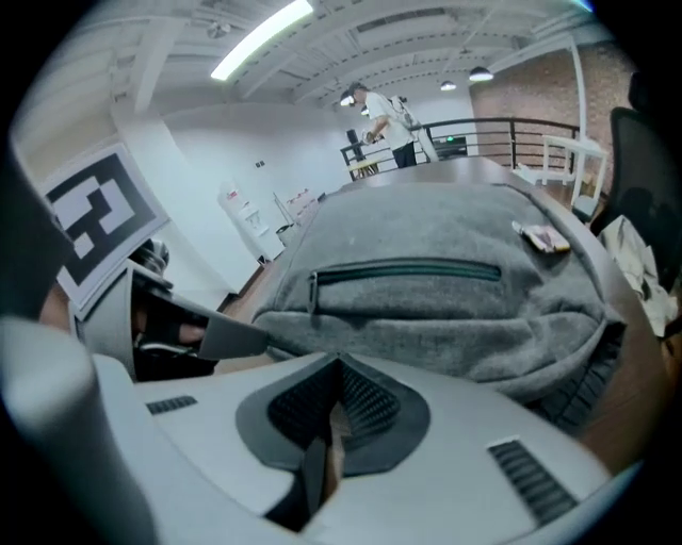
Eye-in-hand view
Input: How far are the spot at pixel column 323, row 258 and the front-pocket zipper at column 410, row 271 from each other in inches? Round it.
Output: approximately 3 in
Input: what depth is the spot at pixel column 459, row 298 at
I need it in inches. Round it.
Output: approximately 4 in
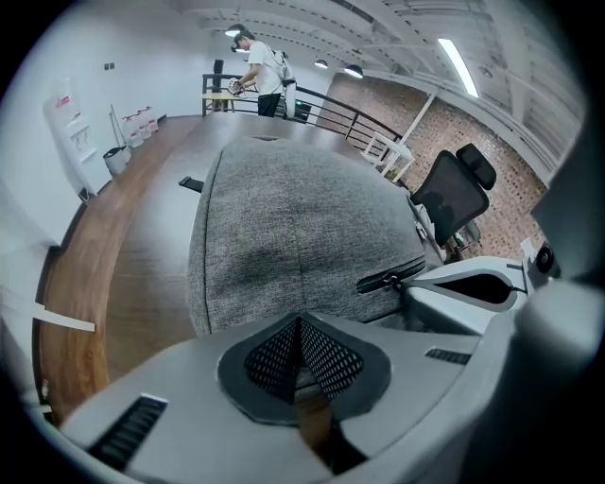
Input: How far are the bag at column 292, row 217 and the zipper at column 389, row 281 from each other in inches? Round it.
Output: approximately 4 in
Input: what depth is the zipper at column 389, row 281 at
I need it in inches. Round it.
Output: approximately 4 in
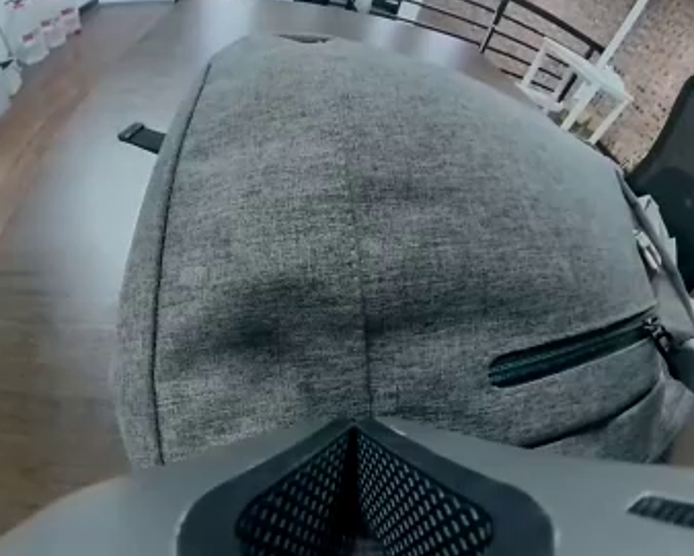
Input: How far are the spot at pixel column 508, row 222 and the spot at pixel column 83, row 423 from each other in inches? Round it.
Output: approximately 9 in
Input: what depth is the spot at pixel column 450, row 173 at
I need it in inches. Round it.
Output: approximately 4 in
